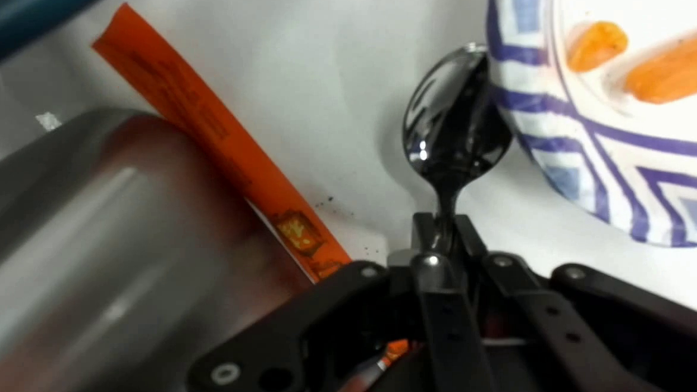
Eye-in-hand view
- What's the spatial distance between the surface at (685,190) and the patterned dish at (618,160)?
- Around 2.3 cm
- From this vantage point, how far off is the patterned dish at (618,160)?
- Around 13.8 cm
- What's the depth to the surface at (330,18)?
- Around 14.5 cm
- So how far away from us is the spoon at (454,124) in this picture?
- Around 14.2 cm
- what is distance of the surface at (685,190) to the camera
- Around 13.6 cm
